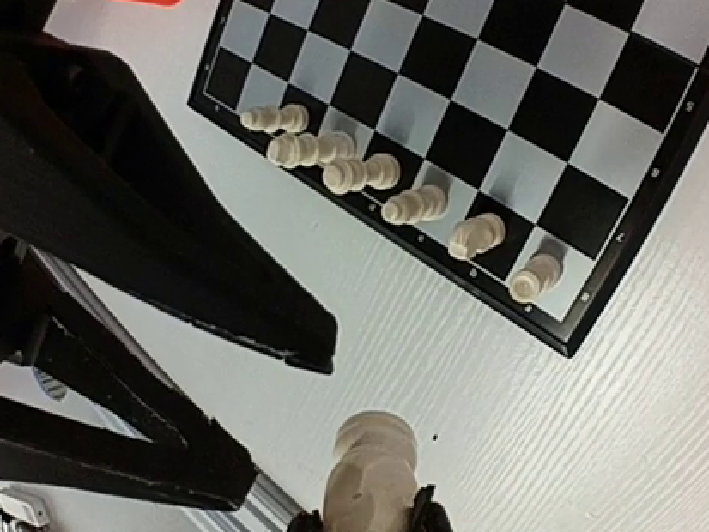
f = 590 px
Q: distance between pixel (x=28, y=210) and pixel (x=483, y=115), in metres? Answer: 0.224 m
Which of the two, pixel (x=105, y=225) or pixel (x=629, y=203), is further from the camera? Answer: Pixel (x=629, y=203)
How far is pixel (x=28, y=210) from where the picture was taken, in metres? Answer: 0.071 m
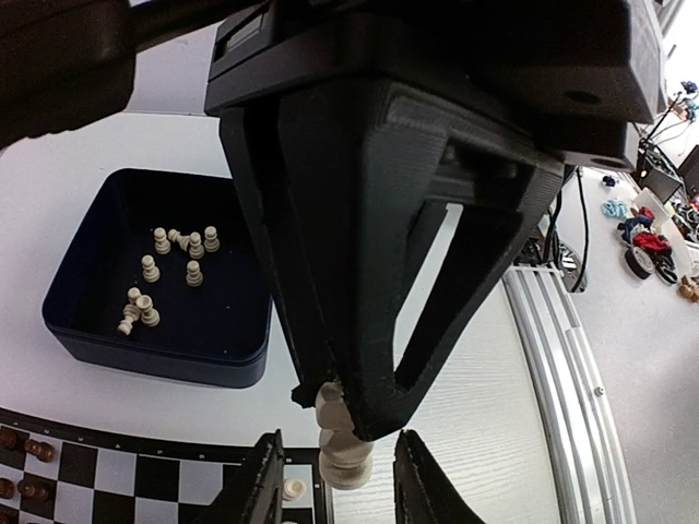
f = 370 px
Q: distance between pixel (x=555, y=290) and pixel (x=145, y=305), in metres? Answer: 0.454 m
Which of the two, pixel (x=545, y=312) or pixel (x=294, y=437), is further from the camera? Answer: Pixel (x=545, y=312)
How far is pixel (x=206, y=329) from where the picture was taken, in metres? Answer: 0.307 m
